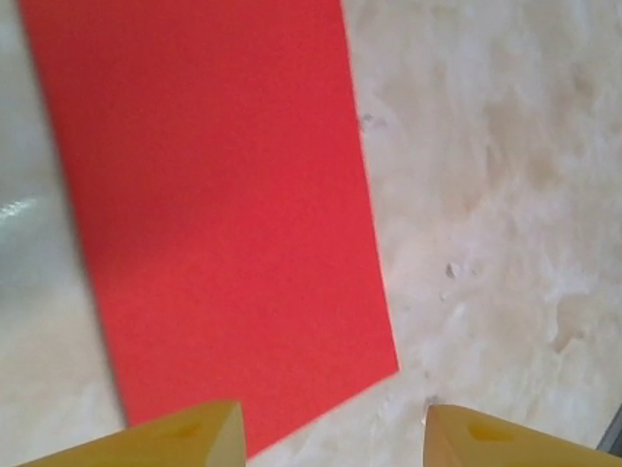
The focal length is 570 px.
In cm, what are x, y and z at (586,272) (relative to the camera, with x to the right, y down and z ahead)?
(15.1, 2.1, 30.7)

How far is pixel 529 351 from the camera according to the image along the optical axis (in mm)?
271

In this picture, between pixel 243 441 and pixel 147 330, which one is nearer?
pixel 243 441

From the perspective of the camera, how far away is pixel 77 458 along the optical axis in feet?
0.23

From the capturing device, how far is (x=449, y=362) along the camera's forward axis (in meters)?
0.23

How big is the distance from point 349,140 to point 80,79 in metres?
0.09

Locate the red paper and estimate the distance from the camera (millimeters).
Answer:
[188, 144], 166 millimeters

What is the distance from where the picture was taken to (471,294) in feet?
0.80

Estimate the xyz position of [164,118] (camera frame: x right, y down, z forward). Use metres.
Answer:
(-0.041, -0.032, 0.162)

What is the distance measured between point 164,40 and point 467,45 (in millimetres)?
143

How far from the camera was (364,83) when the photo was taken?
0.688ft

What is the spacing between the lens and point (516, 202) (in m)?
0.27

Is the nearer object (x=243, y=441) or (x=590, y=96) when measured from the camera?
(x=243, y=441)

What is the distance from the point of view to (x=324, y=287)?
196 millimetres

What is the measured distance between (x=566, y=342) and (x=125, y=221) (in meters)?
0.23

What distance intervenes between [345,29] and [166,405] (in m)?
0.14

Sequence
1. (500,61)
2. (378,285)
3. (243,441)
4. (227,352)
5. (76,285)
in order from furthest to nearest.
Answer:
(500,61)
(378,285)
(227,352)
(76,285)
(243,441)

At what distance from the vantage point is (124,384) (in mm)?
153
